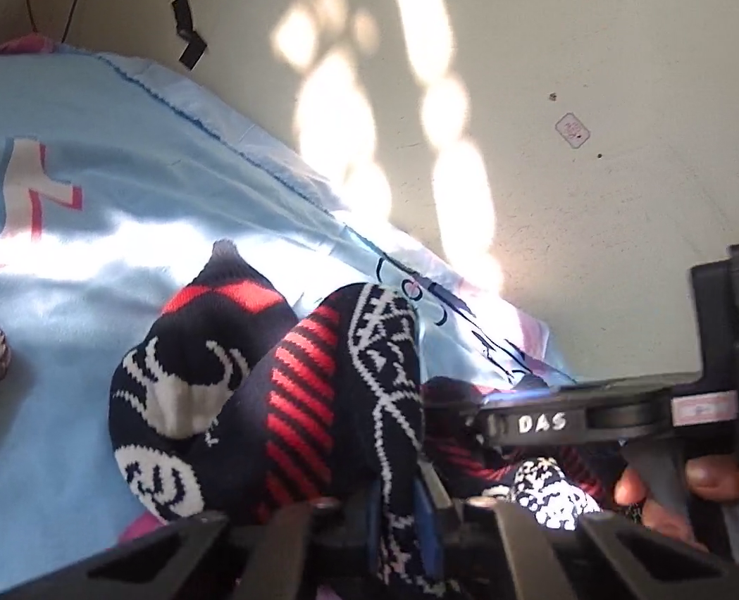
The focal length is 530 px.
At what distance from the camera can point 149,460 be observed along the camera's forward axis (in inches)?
5.74

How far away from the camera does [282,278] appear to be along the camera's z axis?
0.31 m

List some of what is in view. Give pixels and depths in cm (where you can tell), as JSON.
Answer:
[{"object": "light blue bedsheet", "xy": [61, 239], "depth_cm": 20.9}, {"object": "cream wall", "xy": [568, 48], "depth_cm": 43.9}, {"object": "dark navy sock", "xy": [371, 394]}]

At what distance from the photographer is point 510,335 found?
511mm

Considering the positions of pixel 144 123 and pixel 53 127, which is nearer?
pixel 53 127

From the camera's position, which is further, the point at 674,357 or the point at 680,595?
the point at 674,357

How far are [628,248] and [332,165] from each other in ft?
1.07

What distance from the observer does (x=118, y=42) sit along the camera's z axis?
456 millimetres

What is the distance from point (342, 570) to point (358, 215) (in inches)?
17.02

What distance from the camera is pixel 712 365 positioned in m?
0.18

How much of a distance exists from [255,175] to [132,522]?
32.5 centimetres

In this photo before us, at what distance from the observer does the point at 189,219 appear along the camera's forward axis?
29.3 centimetres

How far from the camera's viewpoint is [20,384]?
0.479ft

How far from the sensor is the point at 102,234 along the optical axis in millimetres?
231

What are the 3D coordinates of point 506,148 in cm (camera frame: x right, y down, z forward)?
(13.2, -15.1, 49.1)

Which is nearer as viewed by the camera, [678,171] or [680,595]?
[680,595]

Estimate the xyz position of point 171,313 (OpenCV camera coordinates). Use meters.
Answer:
(-0.077, 0.004, 0.194)

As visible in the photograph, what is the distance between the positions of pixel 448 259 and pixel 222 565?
487 millimetres
